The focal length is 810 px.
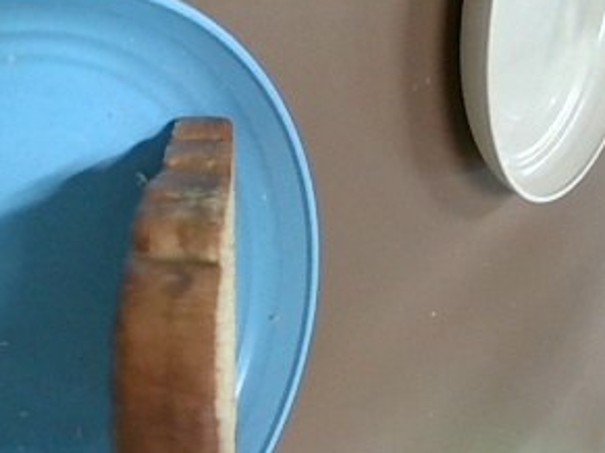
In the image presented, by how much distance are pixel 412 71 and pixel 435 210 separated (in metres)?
0.08

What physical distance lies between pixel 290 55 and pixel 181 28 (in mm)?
74

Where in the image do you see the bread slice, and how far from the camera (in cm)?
(181, 441), 12.7 cm

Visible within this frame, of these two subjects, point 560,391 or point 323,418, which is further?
point 560,391

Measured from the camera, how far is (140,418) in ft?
0.41

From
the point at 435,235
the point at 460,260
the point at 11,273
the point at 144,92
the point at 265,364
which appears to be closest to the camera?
the point at 11,273

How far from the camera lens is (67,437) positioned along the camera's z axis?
0.23 metres

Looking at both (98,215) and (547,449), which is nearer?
(98,215)

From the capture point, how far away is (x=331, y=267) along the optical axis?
0.34m

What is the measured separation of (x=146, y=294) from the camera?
128mm

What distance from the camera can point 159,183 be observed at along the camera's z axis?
0.16 meters

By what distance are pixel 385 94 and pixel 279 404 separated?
140 millimetres

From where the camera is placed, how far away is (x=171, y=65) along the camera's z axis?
9.02 inches

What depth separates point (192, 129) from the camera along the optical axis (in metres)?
0.21

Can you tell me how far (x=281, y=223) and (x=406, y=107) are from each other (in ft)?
0.38

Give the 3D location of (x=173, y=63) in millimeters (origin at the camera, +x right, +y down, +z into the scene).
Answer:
(-37, -46, 229)

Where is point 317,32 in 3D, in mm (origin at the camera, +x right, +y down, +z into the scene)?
(5, -71, 300)

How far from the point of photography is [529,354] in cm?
56.2
